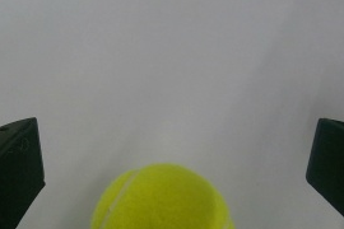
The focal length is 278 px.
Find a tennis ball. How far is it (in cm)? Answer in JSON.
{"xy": [164, 223], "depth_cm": 10.2}
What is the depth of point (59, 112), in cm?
18.3
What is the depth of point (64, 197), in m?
0.161
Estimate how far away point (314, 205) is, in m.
0.191
